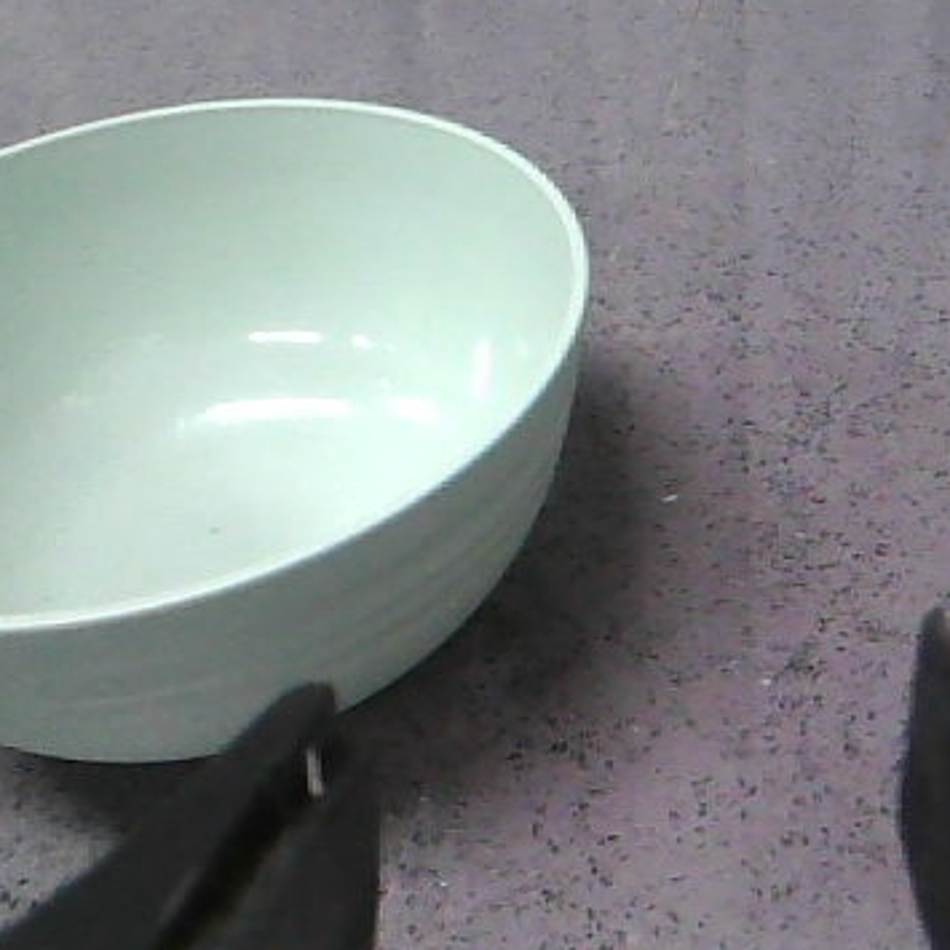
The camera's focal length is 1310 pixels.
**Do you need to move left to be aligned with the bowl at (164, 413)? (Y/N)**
Y

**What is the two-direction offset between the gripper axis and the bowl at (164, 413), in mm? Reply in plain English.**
In gripper coordinates, pointing the fingers straight at the bowl at (164, 413) calls for a shift of 135 mm left and 68 mm down.

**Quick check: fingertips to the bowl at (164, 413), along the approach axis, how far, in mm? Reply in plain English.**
The approach depth from the fingertips to the bowl at (164, 413) is about 266 mm.

